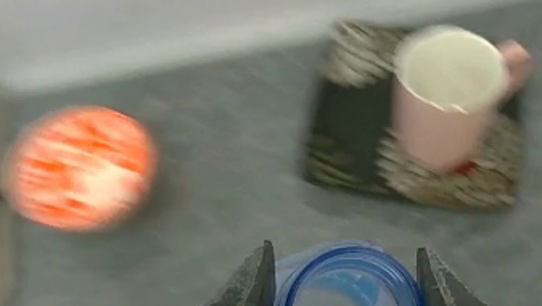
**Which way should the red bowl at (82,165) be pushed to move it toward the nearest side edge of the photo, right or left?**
left

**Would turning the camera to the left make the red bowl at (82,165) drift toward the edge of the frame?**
no

